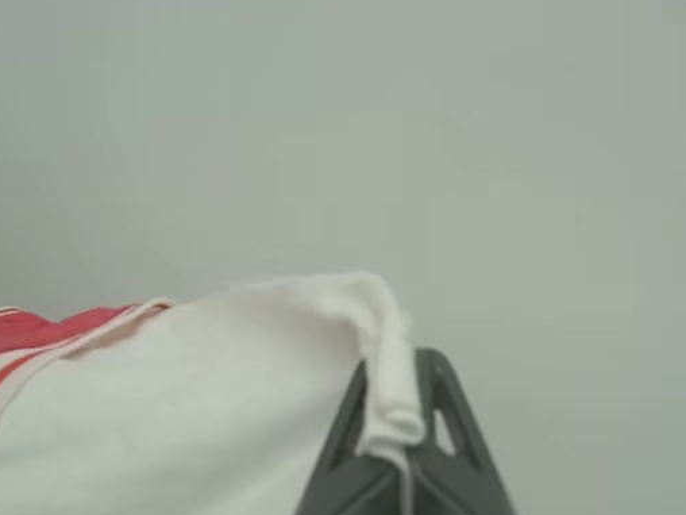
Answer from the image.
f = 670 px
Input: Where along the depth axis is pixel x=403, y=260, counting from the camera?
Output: 52.3 cm
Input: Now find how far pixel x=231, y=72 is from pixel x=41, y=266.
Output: 23.0 cm
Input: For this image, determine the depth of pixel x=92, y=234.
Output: 56.2 cm
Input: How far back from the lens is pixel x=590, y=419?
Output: 51.7 cm
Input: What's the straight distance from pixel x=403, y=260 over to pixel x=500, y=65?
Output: 16.0 cm
